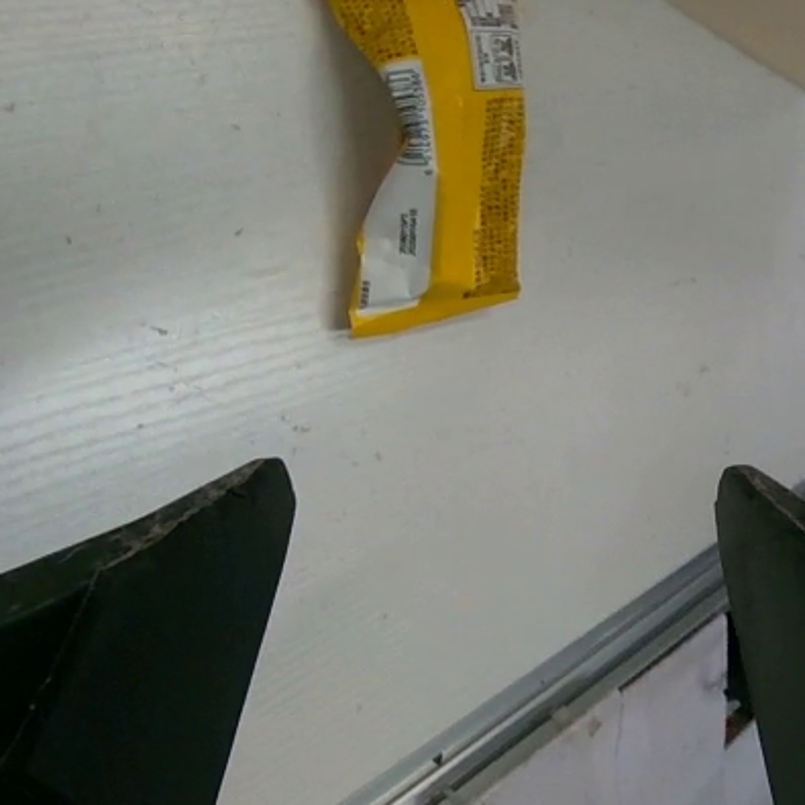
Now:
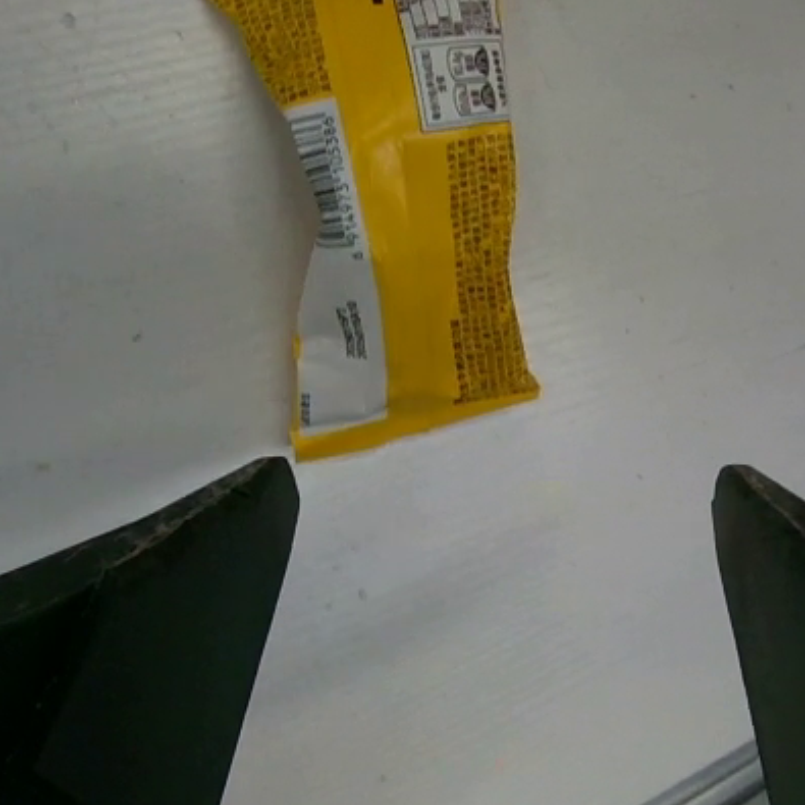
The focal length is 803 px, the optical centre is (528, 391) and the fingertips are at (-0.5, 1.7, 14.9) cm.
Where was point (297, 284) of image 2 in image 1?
[364, 195]
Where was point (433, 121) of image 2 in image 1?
[480, 83]
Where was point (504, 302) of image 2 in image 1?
[513, 217]
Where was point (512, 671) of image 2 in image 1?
[477, 531]
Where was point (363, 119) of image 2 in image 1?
[439, 76]
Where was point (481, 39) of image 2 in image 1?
[509, 31]
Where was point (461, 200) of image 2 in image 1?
[490, 142]
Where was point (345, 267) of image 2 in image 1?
[414, 182]
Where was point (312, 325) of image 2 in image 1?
[376, 227]
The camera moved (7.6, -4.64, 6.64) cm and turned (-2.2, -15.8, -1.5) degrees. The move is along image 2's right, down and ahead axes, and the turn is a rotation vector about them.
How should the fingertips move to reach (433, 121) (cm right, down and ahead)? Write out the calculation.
In image 1: (480, 83)
Lens distortion: small
Without the rotation = (480, 83) rotated by (2.2, 15.8, 1.5) degrees = (714, 41)
Shift in x = 714 - 433 = 281 px
Pixels from centre = 714 - 528 = 186 px
Depth = (focal length · move right - pixels from centre · move ahead) / shift = (803 · 7.6 - 186 · 6.64) / 281 = (6102.8 - 1235.04) / 281 = 4867.76 / 281 = 17.3 cm
Right of the camera = (x - centre x) · depth / focal length = (433 - 528) · 17.3 / 803 = -2.0 cm
Down from the camera = (y - centre y) · depth / focal length = (121 - 391) · 17.3 / 803 = -5.8 cm
Offset = (right, down, depth) - fingertips = (-2.0, -5.8, 17.3) - (-0.5, 1.7, 14.9) = (-1.5, -7.5, 2.4) cm
Would closing now pinch that exact spot? no
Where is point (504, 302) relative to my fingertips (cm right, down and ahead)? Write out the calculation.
In image 1: (513, 217)
Lens distortion: small
Without the rotation = (513, 217) rotated by (2.2, 15.8, 1.5) degrees = (745, 180)
Shift in x = 745 - 504 = 241 px
Pixels from centre = 745 - 528 = 217 px
Depth = (focal length · move right - pixels from centre · move ahead) / shift = (803 · 7.6 - 217 · 6.64) / 241 = (6102.8 - 1440.88) / 241 = 4661.92 / 241 = 19.3 cm
Right of the camera = (x - centre x) · depth / focal length = (504 - 528) · 19.3 / 803 = -0.6 cm
Down from the camera = (y - centre y) · depth / focal length = (302 - 391) · 19.3 / 803 = -2.1 cm
Offset = (right, down, depth) - fingertips = (-0.6, -2.1, 19.3) - (-0.5, 1.7, 14.9) = (-0.1, -3.8, 4.4) cm
Would closing now pinch that exact spot? no
